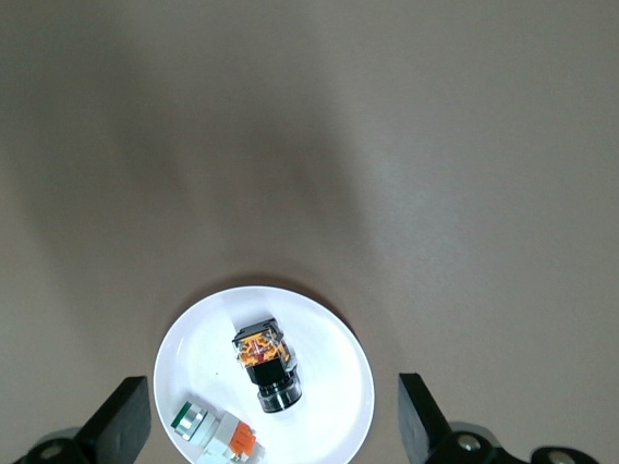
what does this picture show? a white round plate on a plain greyish surface holds two small electrical-looking parts, with black gripper fingers at the lower edges.
Does the spot at [215, 58] fall at a range of less than 18 centimetres from the camera? Answer yes or no. No.
Tell me the distance from the viewpoint to the switch seen at [217, 444]. 34.0 centimetres.
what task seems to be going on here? handling small parts on a plate
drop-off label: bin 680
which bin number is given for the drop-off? the drop-off is bin 680.
So how far is the spot at [454, 376] from the switch seen at [217, 444]? 20.2 centimetres.
